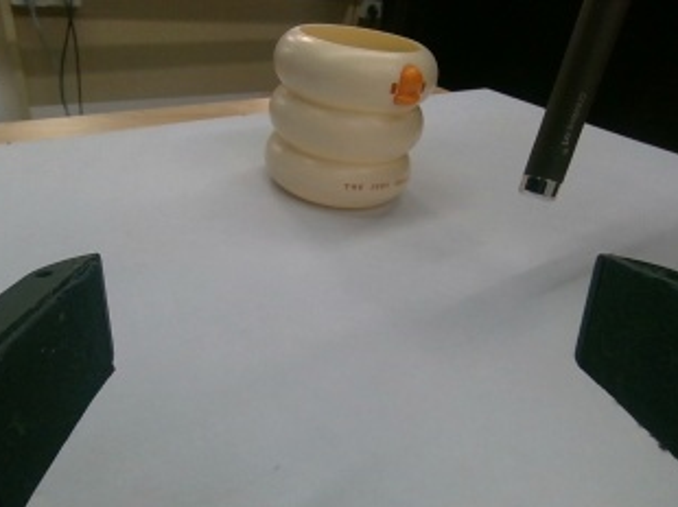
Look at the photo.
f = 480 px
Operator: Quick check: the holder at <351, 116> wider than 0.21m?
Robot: no
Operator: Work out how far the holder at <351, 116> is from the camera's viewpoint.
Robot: That's 27.7cm.
